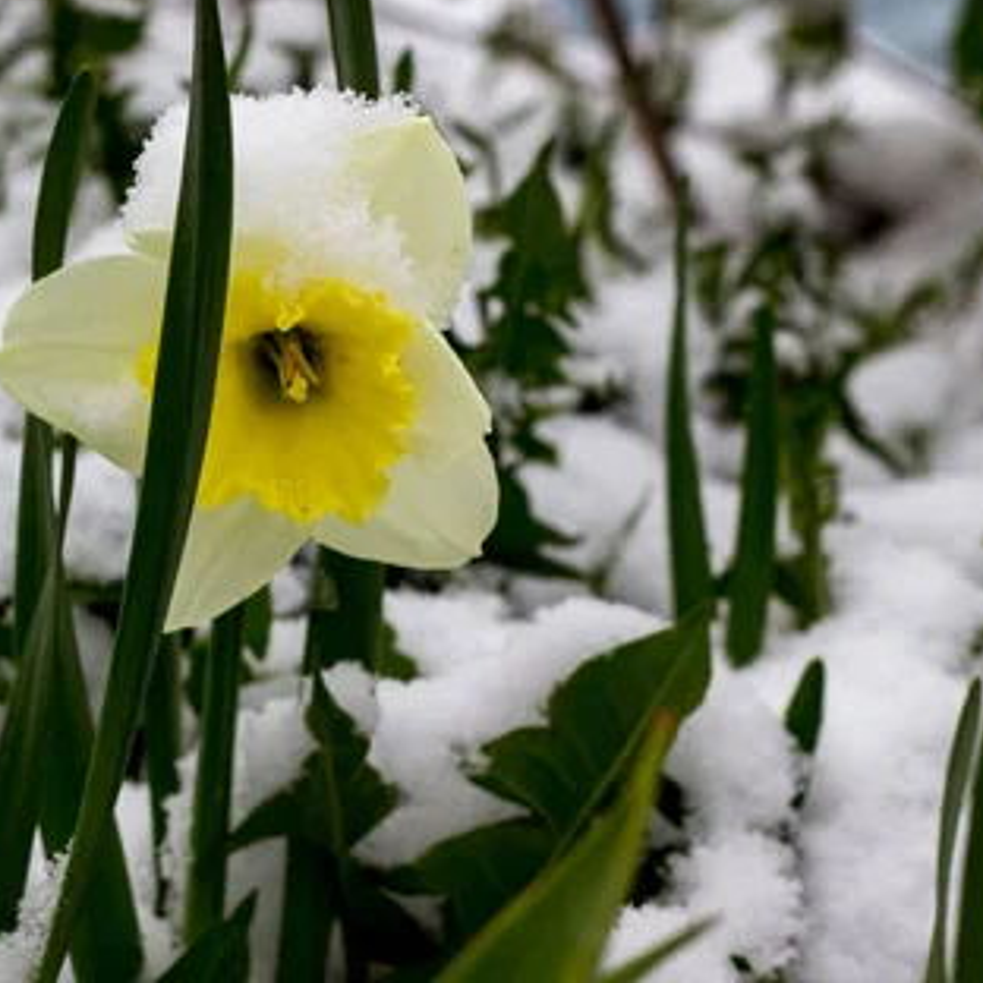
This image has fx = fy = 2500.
Question: Pick the farther one: the daffodil flower at pixel (288, 351) or the green leaf blade at pixel (685, 458).
Answer: the green leaf blade

